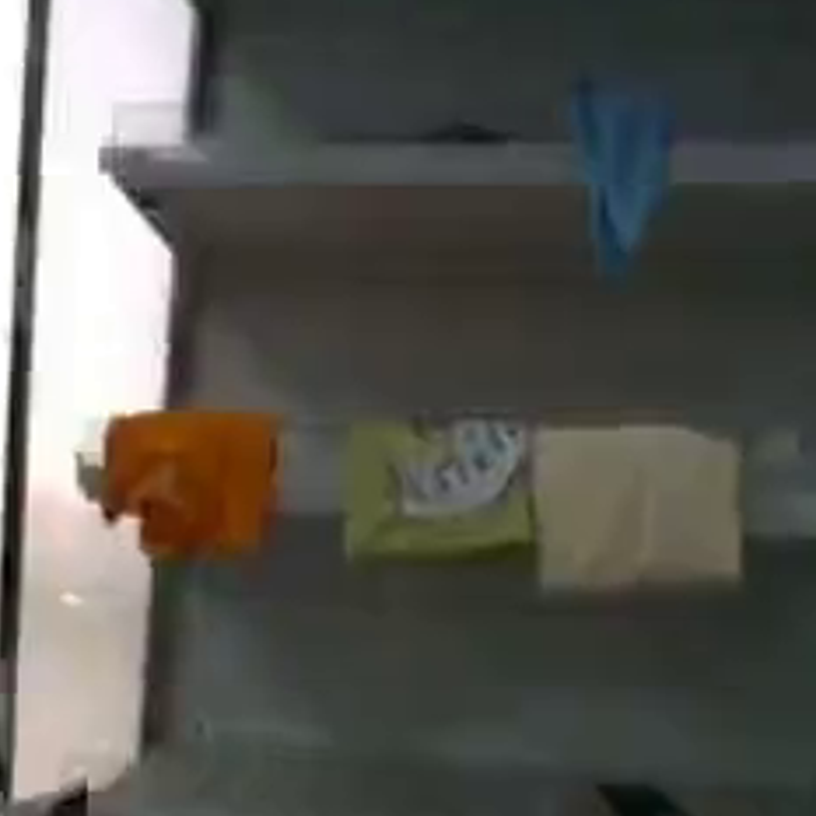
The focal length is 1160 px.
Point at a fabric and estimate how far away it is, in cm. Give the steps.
Position in the image: (639, 488)
Opposite edges: (537, 509), (740, 509)
Size in the image = 740 − 537 = 203 px
True size ≈ 18.9 cm
Distance from the camera = focal length × true size ÷ size in the image = 1160 × 18.9 ÷ 203 = 108.0 cm
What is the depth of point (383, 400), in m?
1.557
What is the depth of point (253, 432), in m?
1.194
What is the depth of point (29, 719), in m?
1.171
